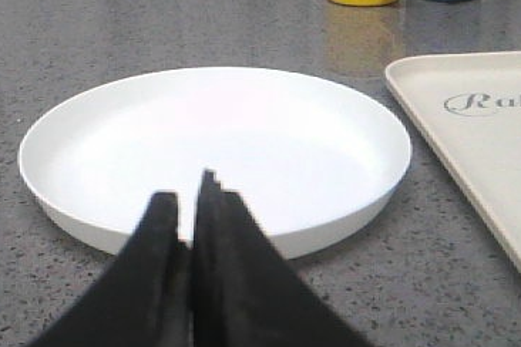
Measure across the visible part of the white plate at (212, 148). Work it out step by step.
Actual size ≈ 17.6 cm
Opposite edges: (17, 156), (409, 166)
Apparent size = sqrt((409 - 17)^2 + (166 - 156)^2) = 392 px
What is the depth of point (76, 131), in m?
0.375
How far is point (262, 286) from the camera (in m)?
0.085
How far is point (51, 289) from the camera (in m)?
0.263
